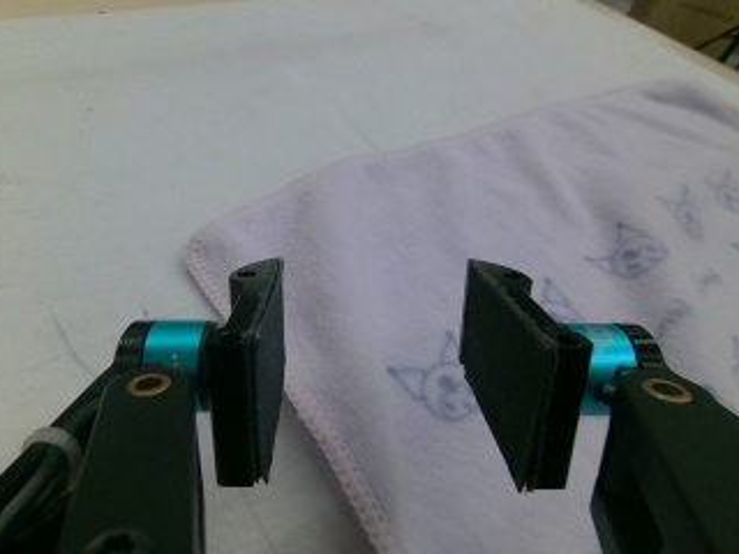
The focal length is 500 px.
far object the surface at column 114, row 292 vs the surface at column 234, row 139 ... the surface at column 234, row 139
distance from camera to the surface at column 176, row 324 ... 3.1 inches
the surface at column 123, row 241 vs the surface at column 162, row 28 farther ... the surface at column 162, row 28
camera-nearest of the surface at column 315, row 451 and the surface at column 275, row 165 ... the surface at column 315, row 451
